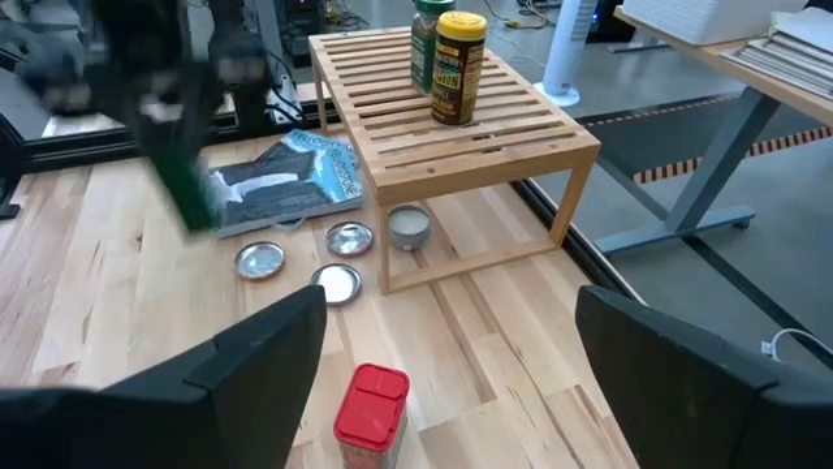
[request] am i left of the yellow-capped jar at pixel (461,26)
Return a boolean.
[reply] true
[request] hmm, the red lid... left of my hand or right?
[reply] left
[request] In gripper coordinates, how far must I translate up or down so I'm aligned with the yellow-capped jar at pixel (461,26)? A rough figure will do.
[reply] up by 0.10 m
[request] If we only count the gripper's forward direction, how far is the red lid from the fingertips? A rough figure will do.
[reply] 0.16 m
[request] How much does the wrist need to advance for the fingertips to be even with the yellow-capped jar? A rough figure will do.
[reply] 0.35 m
